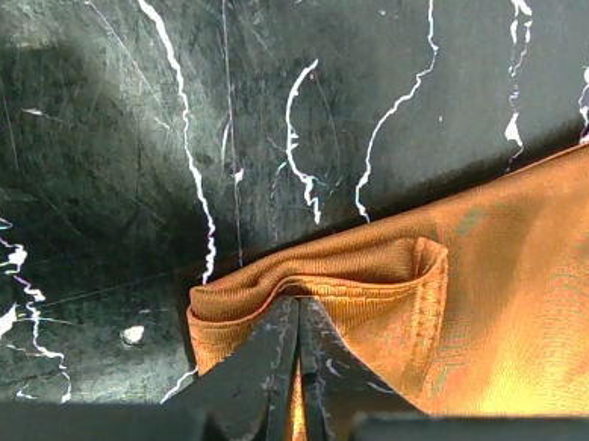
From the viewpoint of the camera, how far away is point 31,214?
116mm

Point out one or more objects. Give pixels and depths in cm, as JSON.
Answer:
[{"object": "napkin", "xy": [544, 291], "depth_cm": 19.6}]

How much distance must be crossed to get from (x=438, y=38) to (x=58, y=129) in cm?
9.5

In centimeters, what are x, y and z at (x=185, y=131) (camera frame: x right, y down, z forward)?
(-2.3, -1.9, 12.6)

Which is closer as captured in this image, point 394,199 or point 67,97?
point 67,97

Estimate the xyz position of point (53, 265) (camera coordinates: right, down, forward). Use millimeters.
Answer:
(-49, 9, 121)

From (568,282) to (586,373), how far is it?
46 millimetres

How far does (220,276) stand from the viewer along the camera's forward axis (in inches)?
5.62

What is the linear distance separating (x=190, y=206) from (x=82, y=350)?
40 millimetres

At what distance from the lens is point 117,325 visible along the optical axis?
133 mm

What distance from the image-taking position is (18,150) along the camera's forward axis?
0.111 metres

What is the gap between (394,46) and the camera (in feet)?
0.478

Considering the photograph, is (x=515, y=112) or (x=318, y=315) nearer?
(x=318, y=315)

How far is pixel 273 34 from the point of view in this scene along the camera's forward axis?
128mm

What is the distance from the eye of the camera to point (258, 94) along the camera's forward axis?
0.132 m

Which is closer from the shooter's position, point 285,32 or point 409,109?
point 285,32

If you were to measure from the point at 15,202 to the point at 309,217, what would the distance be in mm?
68

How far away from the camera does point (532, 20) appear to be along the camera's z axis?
0.547ft
